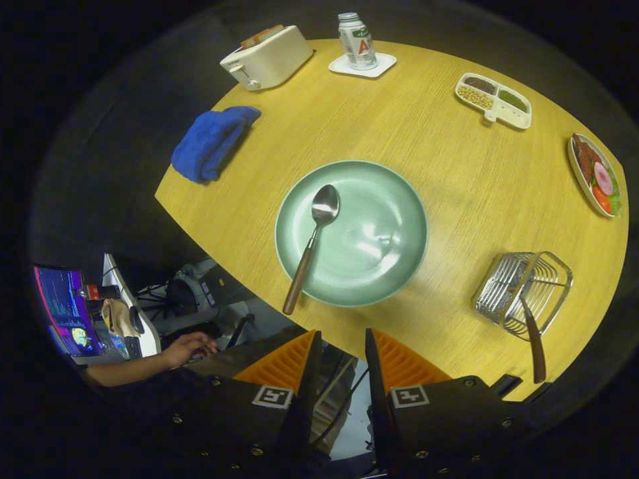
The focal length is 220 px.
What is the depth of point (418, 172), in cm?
28.6
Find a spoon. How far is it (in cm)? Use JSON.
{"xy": [311, 243], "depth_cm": 29.0}
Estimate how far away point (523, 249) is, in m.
0.245
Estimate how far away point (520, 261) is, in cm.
20.9
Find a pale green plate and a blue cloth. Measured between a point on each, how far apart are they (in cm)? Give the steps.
Pale green plate: pixel (383, 266), depth ≈ 28.3 cm
Blue cloth: pixel (210, 144), depth ≈ 28.7 cm
Offset across the image ≈ 37.7 cm
Depth offset = 28.7 - 28.3 = 0.4 cm
Total distance = sqrt(offset across the image^2 + depth offset^2) = sqrt(37.7^2 + 0.4^2) = 37.7 cm
